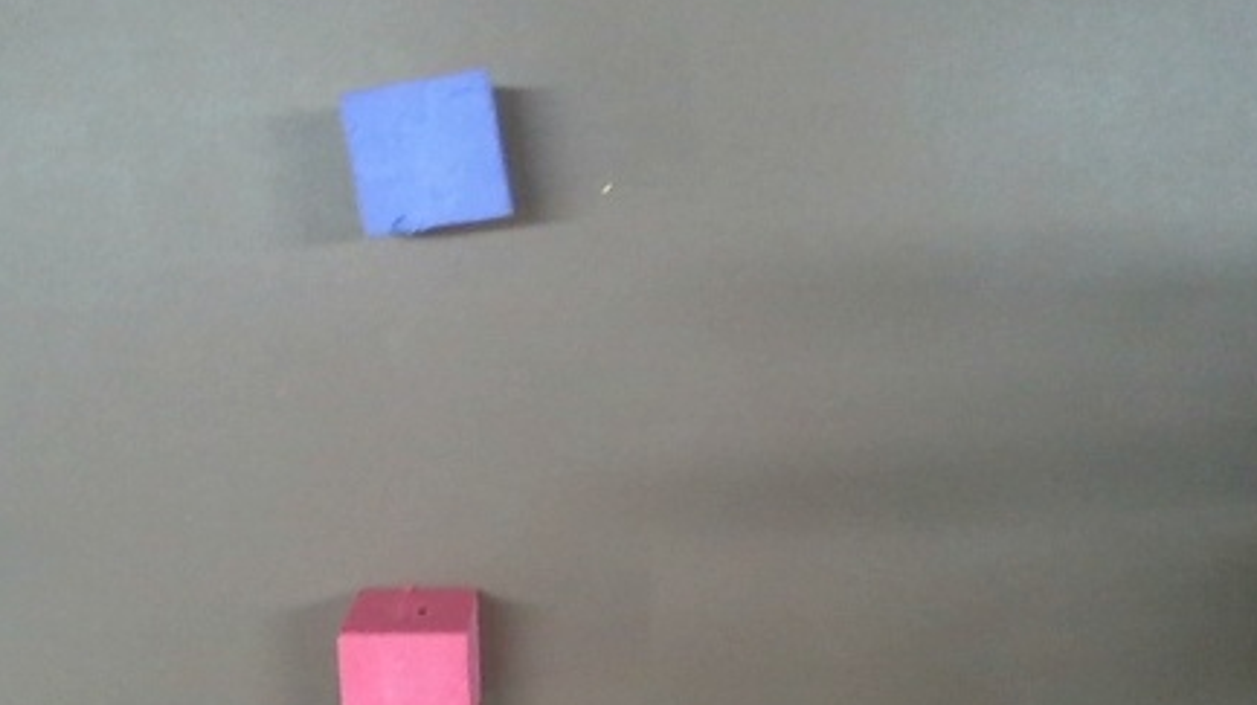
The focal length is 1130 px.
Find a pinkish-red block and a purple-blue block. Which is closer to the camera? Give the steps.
Pinkish-red block: at (410, 639), depth ≈ 51.7 cm
Purple-blue block: at (422, 137), depth ≈ 46.2 cm
Depths: 46.2 < 51.7
Closer to the camera: purple-blue block
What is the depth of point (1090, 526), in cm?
56.1
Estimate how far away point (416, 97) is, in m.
0.458
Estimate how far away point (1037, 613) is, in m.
0.572
